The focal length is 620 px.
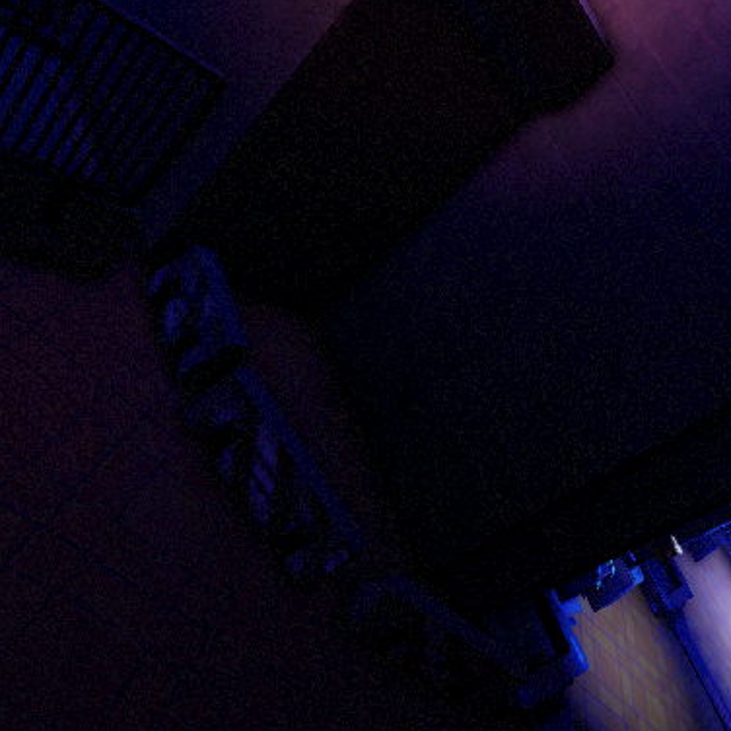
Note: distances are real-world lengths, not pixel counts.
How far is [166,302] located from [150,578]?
3.47 metres

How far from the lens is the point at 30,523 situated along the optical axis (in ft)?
18.8

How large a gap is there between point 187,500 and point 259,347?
9.93 ft

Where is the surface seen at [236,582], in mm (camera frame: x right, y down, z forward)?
(-1349, 2352, 6669)

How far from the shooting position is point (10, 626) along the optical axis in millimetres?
5104

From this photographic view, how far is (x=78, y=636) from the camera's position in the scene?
5358 mm

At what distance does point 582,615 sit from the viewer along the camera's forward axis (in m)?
11.3

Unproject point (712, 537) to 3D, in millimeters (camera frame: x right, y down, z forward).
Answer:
(11504, 5693, 18539)

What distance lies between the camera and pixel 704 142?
23.3ft

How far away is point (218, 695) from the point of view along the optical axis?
18.9 feet

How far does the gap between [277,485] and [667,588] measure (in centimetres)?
1277

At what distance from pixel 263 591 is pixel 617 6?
8.29 meters

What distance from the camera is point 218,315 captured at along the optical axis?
25.4 feet

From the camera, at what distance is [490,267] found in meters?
8.79

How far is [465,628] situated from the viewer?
7300 millimetres

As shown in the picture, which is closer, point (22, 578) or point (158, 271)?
point (22, 578)

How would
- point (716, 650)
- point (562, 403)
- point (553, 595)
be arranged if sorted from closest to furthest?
point (562, 403), point (553, 595), point (716, 650)

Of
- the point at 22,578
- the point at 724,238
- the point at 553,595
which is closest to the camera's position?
the point at 22,578

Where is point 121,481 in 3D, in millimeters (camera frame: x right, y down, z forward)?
(-2377, 1215, 6566)

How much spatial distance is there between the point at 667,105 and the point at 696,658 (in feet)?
43.9

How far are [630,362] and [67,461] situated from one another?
20.1 feet

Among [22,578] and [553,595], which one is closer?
[22,578]

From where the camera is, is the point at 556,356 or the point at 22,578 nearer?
the point at 22,578
